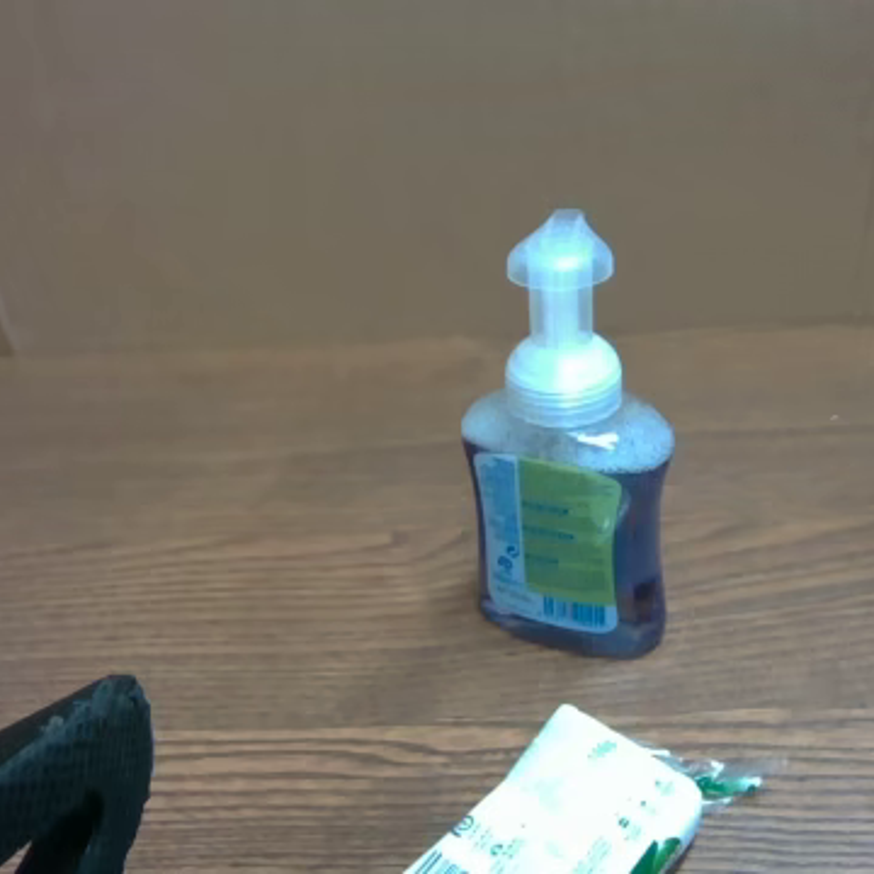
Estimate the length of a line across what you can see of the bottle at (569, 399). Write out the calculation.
Physical size ≈ 17.2 cm
Opposite edges: (556, 646), (579, 212)
Size in pixels = √((579 − 556)² + (646 − 212)²) = 435 px
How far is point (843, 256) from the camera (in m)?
0.59
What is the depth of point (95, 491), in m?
0.45
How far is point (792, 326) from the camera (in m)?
0.61
